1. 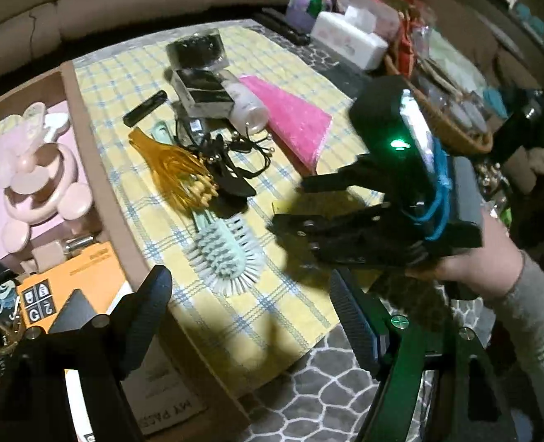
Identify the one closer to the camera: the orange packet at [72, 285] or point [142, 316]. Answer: point [142, 316]
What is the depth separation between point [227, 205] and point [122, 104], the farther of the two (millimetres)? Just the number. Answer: 44
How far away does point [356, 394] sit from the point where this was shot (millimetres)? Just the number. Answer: 197
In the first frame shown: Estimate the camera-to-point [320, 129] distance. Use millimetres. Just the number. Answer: 327
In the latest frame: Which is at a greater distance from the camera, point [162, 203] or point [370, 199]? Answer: point [370, 199]
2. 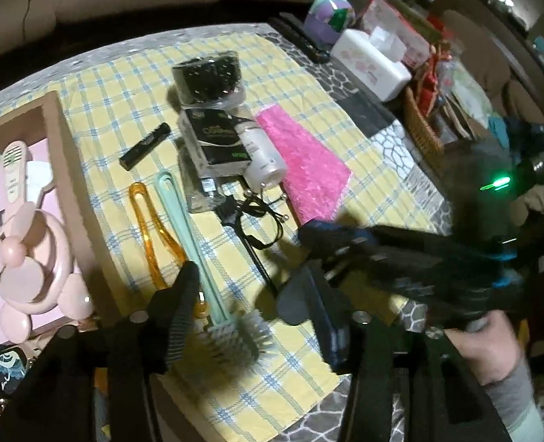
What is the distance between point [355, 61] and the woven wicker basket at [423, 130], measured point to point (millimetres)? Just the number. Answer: 202
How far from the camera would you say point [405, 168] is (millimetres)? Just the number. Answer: 422
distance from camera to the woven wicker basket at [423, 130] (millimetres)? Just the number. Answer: 405
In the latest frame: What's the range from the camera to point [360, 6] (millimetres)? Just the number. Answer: 470
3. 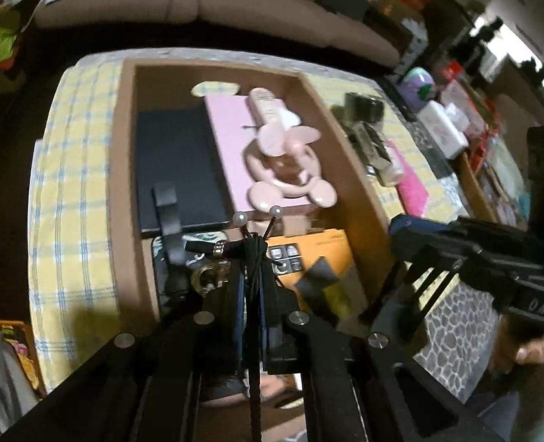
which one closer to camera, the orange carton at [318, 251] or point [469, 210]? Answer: orange carton at [318, 251]
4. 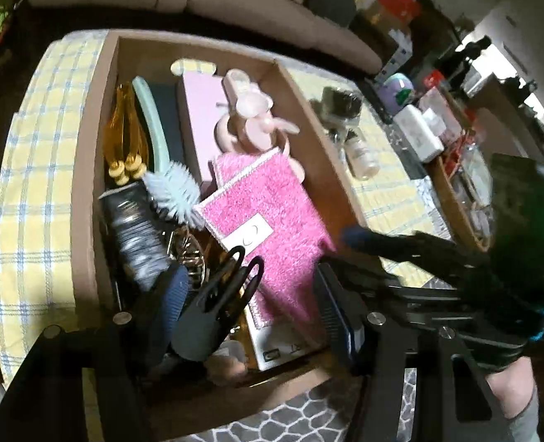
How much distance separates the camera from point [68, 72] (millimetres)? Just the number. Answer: 224
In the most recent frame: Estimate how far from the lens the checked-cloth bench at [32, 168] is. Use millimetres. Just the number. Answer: 167
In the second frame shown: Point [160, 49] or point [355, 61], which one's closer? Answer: point [160, 49]
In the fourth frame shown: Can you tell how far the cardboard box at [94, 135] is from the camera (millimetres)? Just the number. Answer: 134
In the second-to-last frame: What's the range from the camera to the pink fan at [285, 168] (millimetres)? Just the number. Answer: 253
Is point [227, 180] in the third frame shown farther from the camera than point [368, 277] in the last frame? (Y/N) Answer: Y
